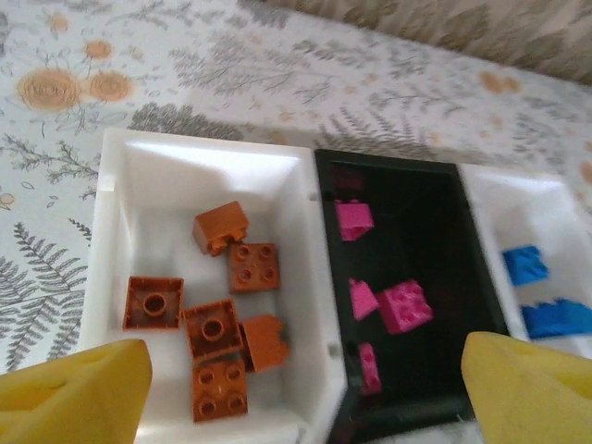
### The orange lego near (218,227): how long?
Approximately 3.9 centimeters

### So how far away from us is the orange-brown brick near (253,270) in this picture?
Approximately 24.7 centimeters

### How much is the width of the orange-brown brick near (253,270)?
Approximately 3.4 centimeters

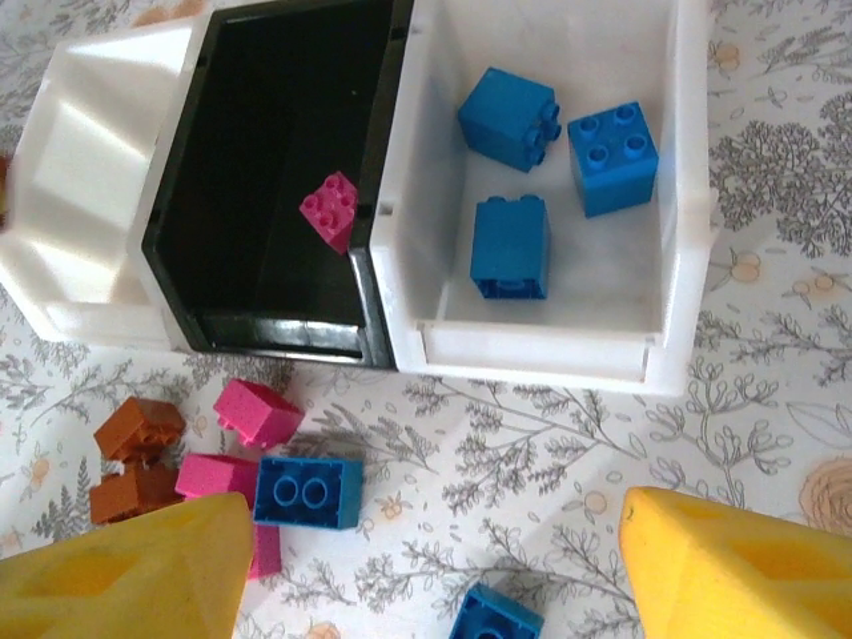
### So how far away from us is the pink lego near (249,409) in this picture?
Approximately 25.8 centimeters

### How much is the width of the blue lego near (510,113)?
Approximately 5.1 centimeters

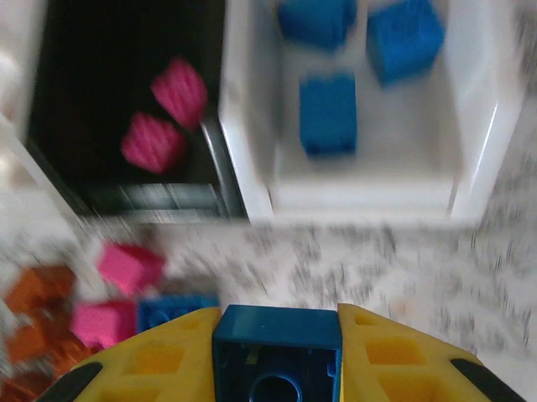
### So how far away from us is the blue lego near (274,353) in this picture?
Approximately 7.9 centimeters

### How much is the width of the blue brick near (329,121)?
Approximately 3.1 centimeters

